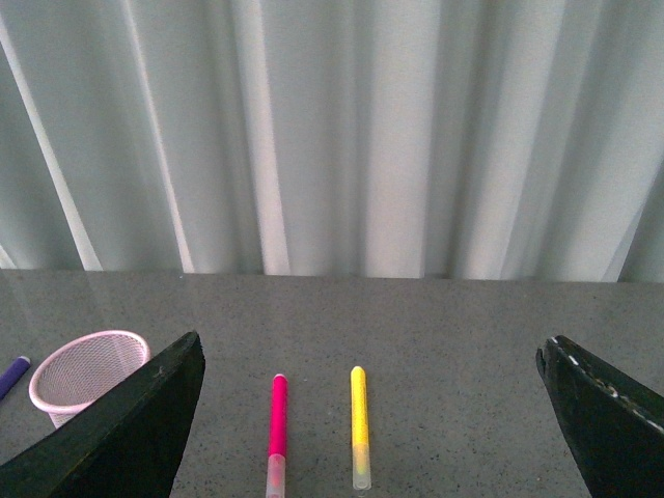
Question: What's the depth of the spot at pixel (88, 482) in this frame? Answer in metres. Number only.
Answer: 0.061

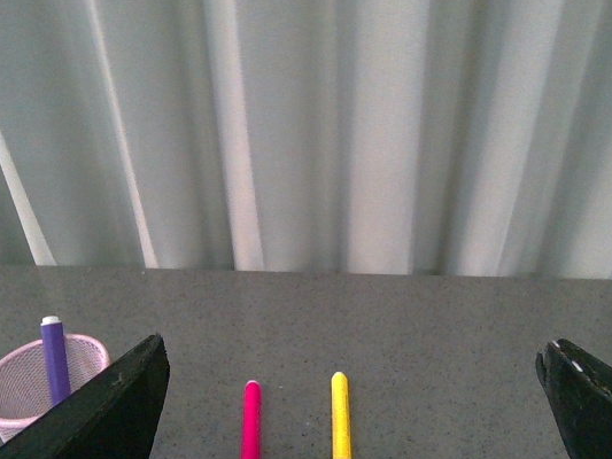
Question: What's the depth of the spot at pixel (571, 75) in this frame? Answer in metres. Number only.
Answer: 0.542

